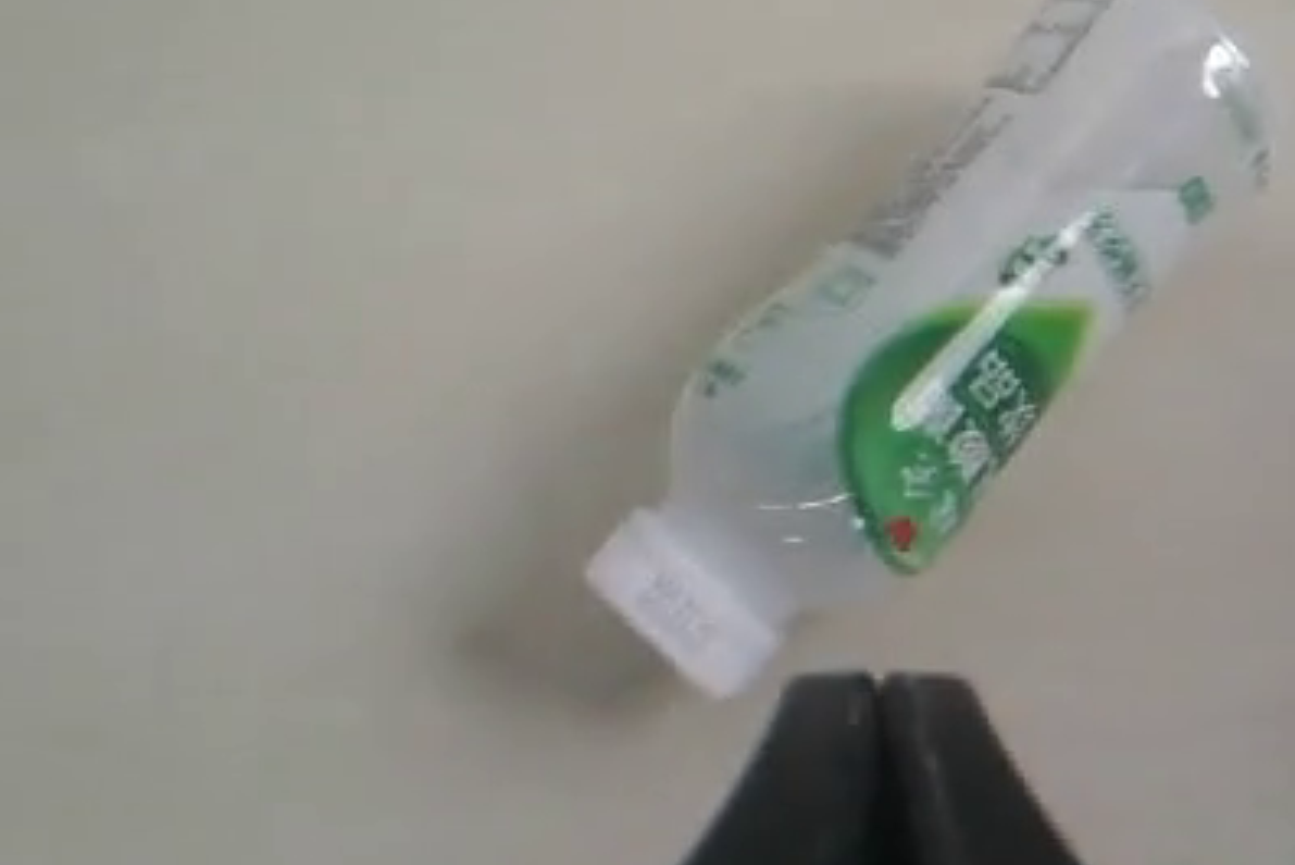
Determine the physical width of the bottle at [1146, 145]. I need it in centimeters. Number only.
5.5
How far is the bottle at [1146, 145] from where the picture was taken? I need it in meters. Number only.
0.330
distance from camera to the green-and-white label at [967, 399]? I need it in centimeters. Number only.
31.8
